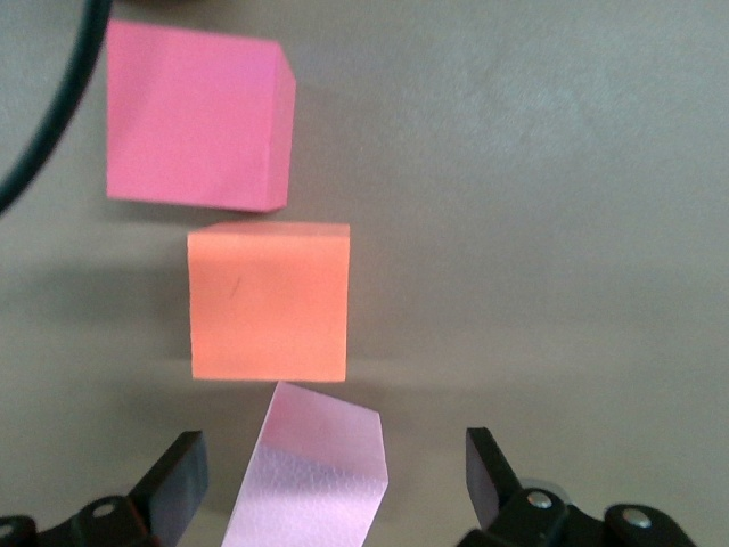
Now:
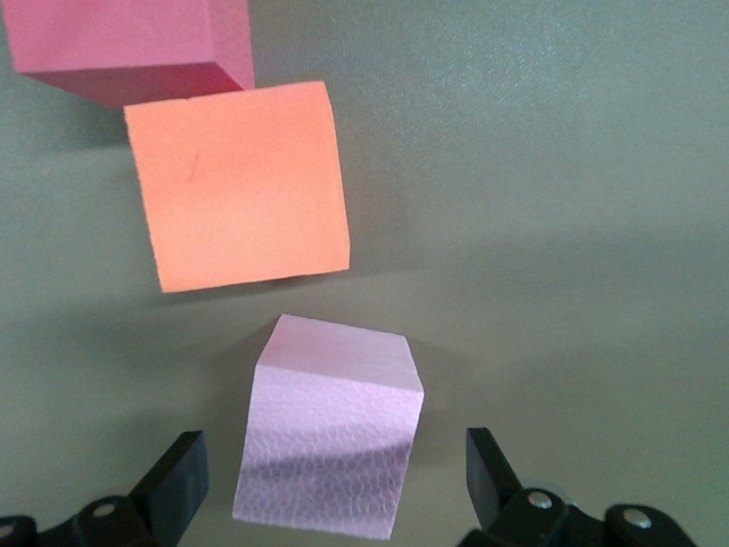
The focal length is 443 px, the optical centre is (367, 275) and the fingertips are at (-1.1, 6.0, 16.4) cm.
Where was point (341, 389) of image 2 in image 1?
[322, 471]
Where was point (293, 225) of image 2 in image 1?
[306, 342]
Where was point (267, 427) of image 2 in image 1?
[257, 492]
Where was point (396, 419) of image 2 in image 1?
[363, 500]
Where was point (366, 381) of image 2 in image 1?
[343, 467]
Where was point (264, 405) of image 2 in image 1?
[258, 474]
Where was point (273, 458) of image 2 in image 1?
[259, 517]
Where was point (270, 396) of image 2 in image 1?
[264, 468]
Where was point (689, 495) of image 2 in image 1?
out of view
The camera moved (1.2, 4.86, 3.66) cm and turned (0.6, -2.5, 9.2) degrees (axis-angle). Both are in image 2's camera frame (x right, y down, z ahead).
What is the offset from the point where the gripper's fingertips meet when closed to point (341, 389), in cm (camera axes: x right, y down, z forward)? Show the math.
Same point in image 1: (322, 471)
Lens distortion: small
Without the rotation = (322, 471) rotated by (-0.6, 2.5, -9.2) degrees = (374, 479)
Parallax in y = 479 - 389 = 90 px
Pixels from centre = 479 - 275 = 204 px
Depth = (focal length * move down - pixels from centre * move ahead) / parallax = (443 * 4.86 - 204 * 3.66) / 90 = (2152.98 - 746.64) / 90 = 1406.34 / 90 = 15.6 cm
Right of the camera = (x - centre x) * depth / focal length = (341 - 367) * 15.6 / 443 = -0.9 cm
Down from the camera = (y - centre y) * depth / focal length = (389 - 275) * 15.6 / 443 = 4.0 cm
Offset = (right, down, depth) - fingertips = (-0.9, 4.0, 15.6) - (-1.1, 6.0, 16.4) = (0.2, -2.0, -0.8) cm
Between the fingers? no
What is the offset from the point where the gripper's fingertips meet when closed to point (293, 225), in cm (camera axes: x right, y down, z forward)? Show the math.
Same point in image 1: (306, 342)
Lens distortion: small
Without the rotation = (306, 342) rotated by (-0.6, 2.5, -9.2) degrees = (337, 354)
Parallax in y = 354 - 225 = 129 px
Pixels from centre = 354 - 275 = 79 px
Depth = (focal length * move down - pixels from centre * move ahead) / parallax = (443 * 4.86 - 79 * 3.66) / 129 = (2152.98 - 289.14) / 129 = 1863.84 / 129 = 14.4 cm
Right of the camera = (x - centre x) * depth / focal length = (293 - 367) * 14.4 / 443 = -2.4 cm
Down from the camera = (y - centre y) * depth / focal length = (225 - 275) * 14.4 / 443 = -1.6 cm
Offset = (right, down, depth) - fingertips = (-2.4, -1.6, 14.4) - (-1.1, 6.0, 16.4) = (-1.3, -7.6, -2.0) cm
Between the fingers? no
